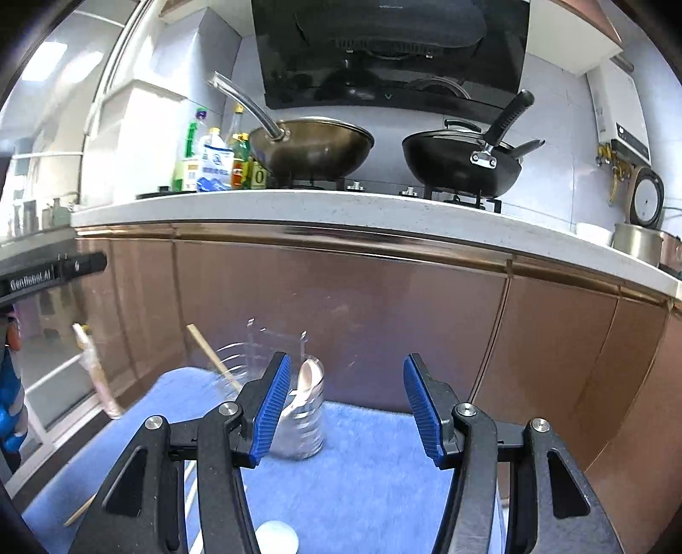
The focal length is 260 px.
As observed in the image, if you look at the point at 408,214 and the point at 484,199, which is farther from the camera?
the point at 484,199

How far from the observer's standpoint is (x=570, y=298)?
0.312 meters

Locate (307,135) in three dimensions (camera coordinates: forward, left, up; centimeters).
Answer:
(47.3, 8.2, 32.2)

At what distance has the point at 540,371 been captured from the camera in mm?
356

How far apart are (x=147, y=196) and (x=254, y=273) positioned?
0.352 meters

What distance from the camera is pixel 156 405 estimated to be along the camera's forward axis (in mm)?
333

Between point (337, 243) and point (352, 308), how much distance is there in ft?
0.309

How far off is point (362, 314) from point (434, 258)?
0.423 feet

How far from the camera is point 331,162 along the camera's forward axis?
0.549 m

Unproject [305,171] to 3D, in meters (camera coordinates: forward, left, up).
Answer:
(0.576, 0.099, 0.282)

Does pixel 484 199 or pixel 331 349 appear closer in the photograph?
pixel 331 349

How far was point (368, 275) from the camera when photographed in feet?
1.165

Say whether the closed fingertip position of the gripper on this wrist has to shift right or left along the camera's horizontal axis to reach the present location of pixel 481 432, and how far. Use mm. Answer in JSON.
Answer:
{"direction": "right", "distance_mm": 37}

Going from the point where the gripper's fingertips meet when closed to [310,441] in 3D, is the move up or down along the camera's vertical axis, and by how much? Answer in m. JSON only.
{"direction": "down", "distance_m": 0.155}

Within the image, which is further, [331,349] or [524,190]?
[524,190]

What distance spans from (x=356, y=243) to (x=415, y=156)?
13.91 inches

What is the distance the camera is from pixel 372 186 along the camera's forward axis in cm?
85.0

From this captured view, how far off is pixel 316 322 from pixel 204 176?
524mm

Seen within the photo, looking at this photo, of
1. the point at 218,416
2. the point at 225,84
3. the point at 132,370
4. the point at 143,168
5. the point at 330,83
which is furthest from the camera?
the point at 330,83

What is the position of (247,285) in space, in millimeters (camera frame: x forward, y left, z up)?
(390, 157, 8)

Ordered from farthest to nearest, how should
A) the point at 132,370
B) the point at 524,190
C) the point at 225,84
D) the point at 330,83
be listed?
the point at 524,190 > the point at 330,83 > the point at 132,370 > the point at 225,84

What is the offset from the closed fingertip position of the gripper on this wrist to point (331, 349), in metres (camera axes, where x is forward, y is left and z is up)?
(0.269, 0.026, -0.055)

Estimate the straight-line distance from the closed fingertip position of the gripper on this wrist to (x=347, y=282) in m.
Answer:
0.238

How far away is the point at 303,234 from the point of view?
13.82 inches

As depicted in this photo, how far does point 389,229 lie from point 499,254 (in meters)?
0.159

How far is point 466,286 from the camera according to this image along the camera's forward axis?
33.8 centimetres

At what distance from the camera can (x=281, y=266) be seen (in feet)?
1.218
